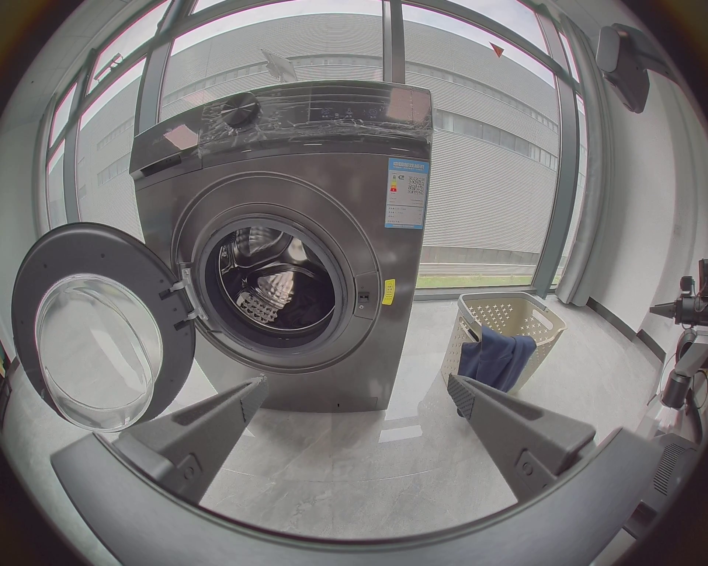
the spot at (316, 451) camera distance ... 45 cm
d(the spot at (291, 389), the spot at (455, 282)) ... 125 cm
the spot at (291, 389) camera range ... 49 cm
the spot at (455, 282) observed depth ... 129 cm
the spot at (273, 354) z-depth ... 43 cm
